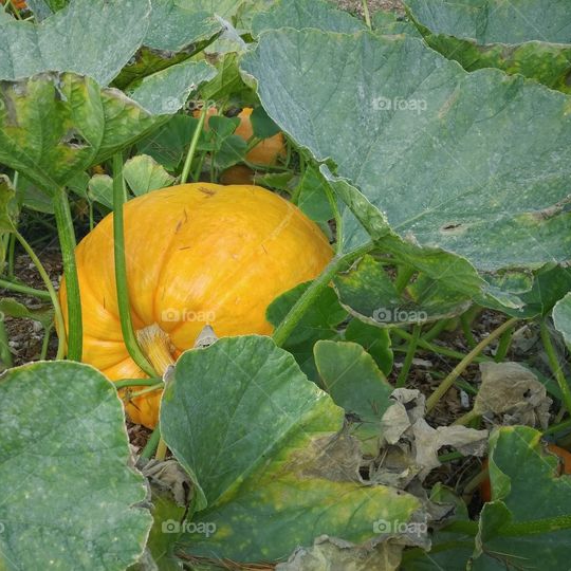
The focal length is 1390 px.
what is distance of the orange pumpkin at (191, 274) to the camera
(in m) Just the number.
1.628

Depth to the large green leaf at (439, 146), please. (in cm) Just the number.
149.0

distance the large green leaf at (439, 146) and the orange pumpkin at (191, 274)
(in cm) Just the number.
32.6

